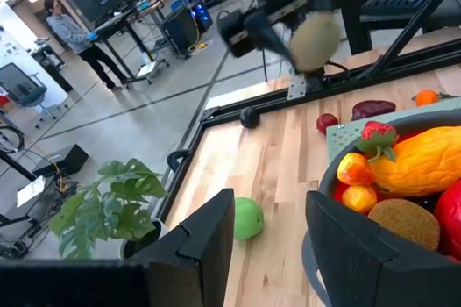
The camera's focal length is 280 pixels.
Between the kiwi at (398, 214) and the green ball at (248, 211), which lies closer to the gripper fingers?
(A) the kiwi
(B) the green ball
A
